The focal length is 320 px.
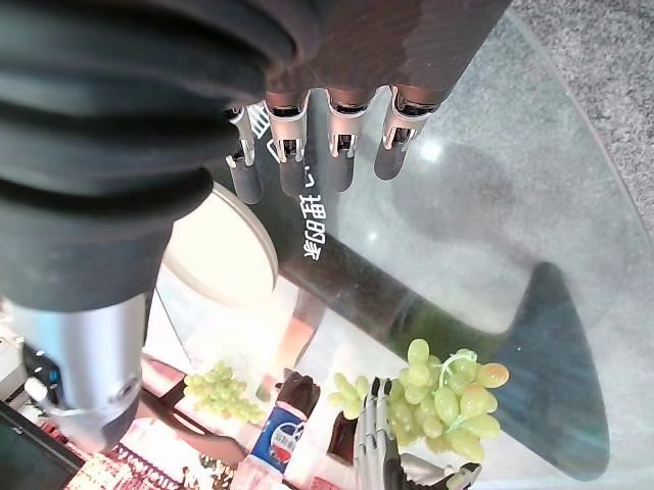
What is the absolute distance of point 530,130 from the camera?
0.202m

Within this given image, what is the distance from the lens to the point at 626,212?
0.676ft

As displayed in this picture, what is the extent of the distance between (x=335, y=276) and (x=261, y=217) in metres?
0.105

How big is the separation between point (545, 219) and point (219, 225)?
0.312m

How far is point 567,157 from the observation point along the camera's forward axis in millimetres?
202

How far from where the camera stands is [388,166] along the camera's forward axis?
0.486 ft

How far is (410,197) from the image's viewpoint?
0.874 ft

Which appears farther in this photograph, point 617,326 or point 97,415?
point 617,326

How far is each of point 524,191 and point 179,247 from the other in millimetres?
396

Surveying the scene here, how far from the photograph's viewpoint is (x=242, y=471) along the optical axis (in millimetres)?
481

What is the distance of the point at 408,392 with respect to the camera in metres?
0.330

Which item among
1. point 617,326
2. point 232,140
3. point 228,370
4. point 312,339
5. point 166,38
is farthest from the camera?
point 228,370

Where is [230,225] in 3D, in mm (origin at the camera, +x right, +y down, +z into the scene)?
(-93, -41, 367)

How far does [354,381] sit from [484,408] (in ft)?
0.785

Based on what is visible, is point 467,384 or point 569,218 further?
point 467,384

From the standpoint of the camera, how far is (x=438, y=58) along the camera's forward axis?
0.074 m

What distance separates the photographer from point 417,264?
0.306 meters

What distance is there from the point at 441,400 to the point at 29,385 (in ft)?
1.042

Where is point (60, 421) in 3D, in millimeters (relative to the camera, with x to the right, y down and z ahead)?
(-57, 36, 73)

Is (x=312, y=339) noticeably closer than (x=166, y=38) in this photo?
No

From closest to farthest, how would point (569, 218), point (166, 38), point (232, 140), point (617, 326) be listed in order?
point (166, 38) → point (232, 140) → point (569, 218) → point (617, 326)

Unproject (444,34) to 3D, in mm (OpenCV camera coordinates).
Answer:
(27, -47, 67)

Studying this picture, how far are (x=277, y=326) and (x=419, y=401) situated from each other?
24.1cm
